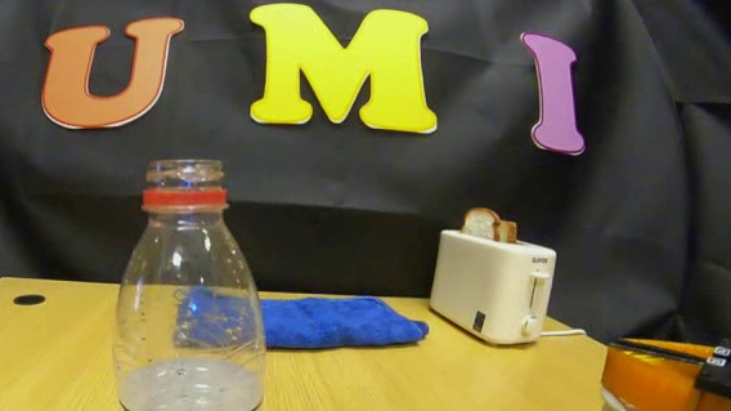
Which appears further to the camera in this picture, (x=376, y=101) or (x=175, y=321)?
(x=376, y=101)

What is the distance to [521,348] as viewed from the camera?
0.541 m

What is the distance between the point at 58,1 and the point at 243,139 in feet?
1.935

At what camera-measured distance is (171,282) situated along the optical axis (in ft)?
0.370

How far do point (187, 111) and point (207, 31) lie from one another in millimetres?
201

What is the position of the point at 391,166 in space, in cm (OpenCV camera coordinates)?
(5.0, -7.8, 73.0)

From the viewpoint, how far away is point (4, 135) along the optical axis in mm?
539

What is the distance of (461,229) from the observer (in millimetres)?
703

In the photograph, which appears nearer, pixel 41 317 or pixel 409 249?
pixel 41 317

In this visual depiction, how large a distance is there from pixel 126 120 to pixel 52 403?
0.567m

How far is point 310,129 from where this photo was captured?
0.701 meters

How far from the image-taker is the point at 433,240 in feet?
2.467

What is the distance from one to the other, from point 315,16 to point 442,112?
0.309 m

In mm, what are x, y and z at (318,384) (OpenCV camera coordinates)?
(-37, 196, 361)

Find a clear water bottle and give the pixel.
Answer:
(192, 369)

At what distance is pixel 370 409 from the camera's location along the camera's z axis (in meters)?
0.328

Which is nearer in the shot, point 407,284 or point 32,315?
point 32,315

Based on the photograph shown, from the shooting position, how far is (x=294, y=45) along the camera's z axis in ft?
2.322
